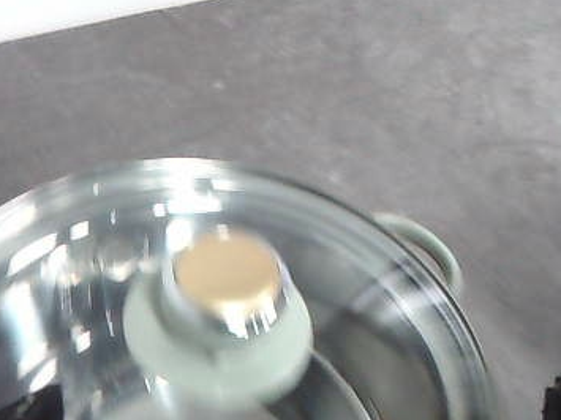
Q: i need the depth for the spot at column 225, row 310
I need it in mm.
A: 251
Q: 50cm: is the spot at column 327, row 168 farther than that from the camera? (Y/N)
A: Y.
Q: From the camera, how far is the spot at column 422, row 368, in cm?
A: 34.0
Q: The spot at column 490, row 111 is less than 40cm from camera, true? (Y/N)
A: N.
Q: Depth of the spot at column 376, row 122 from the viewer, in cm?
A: 68.4
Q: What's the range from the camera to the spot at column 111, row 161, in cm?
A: 58.1
